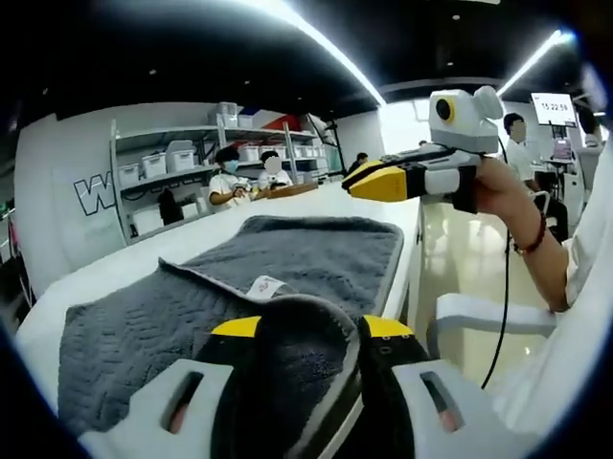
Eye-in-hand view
Of the white table at (144, 263) and the grey towel at (287, 258), the one in front from the camera's view is the grey towel.
Between the spot at (197, 173) and the shelves at (181, 173), the one closer to the camera is the shelves at (181, 173).
The distance between the camera and the spot at (147, 200) comes out to 1.94 m.
